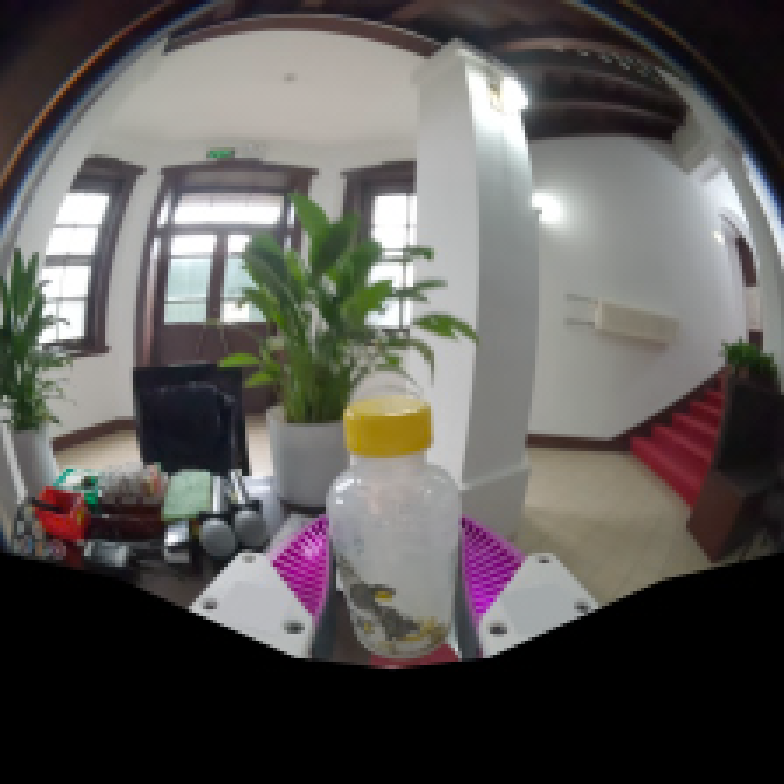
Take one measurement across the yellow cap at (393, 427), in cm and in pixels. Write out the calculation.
True size ~ 3.0 cm
Endpoints: (344, 427), (432, 427)
Size in pixels = 432 - 344 = 88 px
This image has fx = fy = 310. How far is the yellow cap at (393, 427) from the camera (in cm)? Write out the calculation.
Depth = focal length * true size / size in pixels = 310 * 3.0 / 88 = 10.6 cm
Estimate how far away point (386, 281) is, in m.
0.437
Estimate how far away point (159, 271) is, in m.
2.548
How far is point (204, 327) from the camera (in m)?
3.025
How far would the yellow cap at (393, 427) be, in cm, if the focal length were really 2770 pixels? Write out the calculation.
Depth = focal length * true size / size in pixels = 2770 * 3.0 / 88 = 94.4 cm
